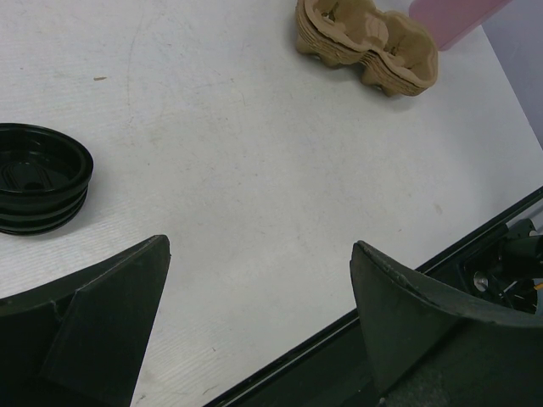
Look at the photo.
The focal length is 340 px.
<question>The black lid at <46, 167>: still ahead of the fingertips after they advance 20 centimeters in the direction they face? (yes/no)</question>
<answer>no</answer>
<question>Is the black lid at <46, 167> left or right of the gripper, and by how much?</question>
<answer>Estimate: 18.9 centimeters left.</answer>
